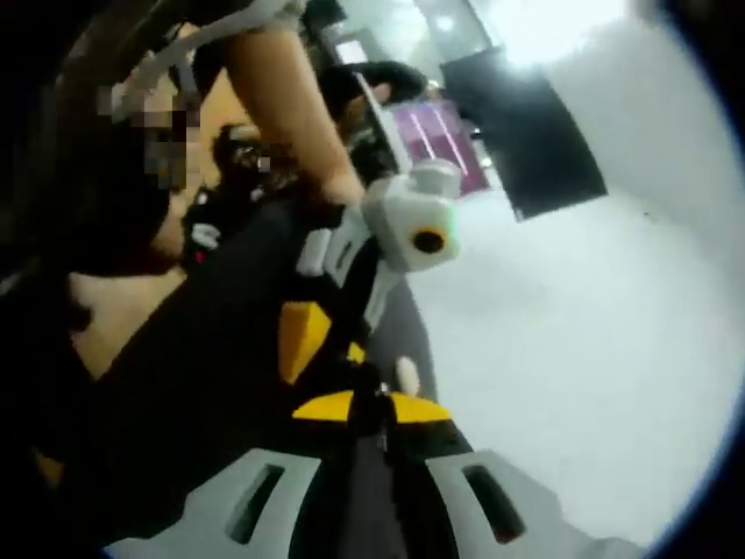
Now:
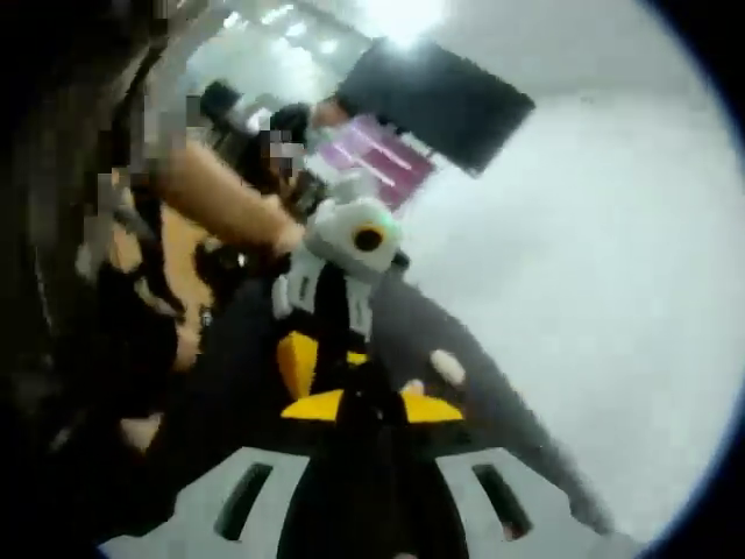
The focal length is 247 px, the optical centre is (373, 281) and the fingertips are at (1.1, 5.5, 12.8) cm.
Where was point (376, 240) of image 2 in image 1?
[435, 246]
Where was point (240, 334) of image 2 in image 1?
[245, 265]
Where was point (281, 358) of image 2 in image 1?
[286, 319]
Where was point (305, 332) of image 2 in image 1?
[324, 305]
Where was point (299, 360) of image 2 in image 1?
[309, 333]
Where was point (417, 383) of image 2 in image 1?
[384, 387]
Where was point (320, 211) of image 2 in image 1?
[393, 184]
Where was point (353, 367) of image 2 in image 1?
[356, 365]
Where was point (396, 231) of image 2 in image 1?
[457, 248]
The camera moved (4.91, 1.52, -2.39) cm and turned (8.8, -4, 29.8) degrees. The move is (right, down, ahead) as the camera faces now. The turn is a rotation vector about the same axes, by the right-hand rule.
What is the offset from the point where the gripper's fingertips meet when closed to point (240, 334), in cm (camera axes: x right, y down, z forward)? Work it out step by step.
Match in image 1: (245, 265)
Lens distortion: too large to triangulate
Depth by eye ≈ 15.9 cm
Right of the camera ≈ -9.7 cm
Down from the camera ≈ 3.9 cm
From the fingertips = (right, down, depth) − fingertips = (-9.7, 3.9, 15.9) − (1.1, 5.5, 12.8) = (-10.8, -1.6, 3.1) cm
Would the fingertips close on that exact spot? no
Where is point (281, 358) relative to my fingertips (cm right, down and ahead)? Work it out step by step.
Match in image 1: (286, 319)
Lens distortion: too large to triangulate
Depth by eye ≈ 15.5 cm
Right of the camera ≈ -6.3 cm
Down from the camera ≈ 5.3 cm
From the fingertips = (right, down, depth) − fingertips = (-6.3, 5.3, 15.5) − (1.1, 5.5, 12.8) = (-7.4, -0.2, 2.7) cm
Would the fingertips close on that exact spot? no
